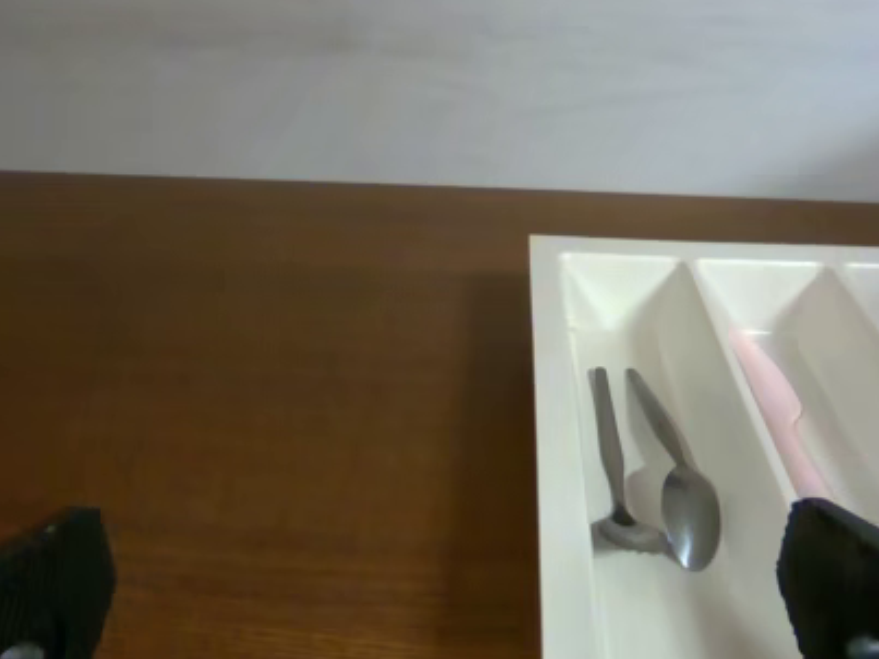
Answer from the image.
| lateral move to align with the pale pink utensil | 17.3 cm to the right |
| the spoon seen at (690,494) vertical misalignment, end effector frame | 14.1 cm down |
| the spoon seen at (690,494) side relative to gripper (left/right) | right |
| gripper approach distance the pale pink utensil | 23.5 cm |
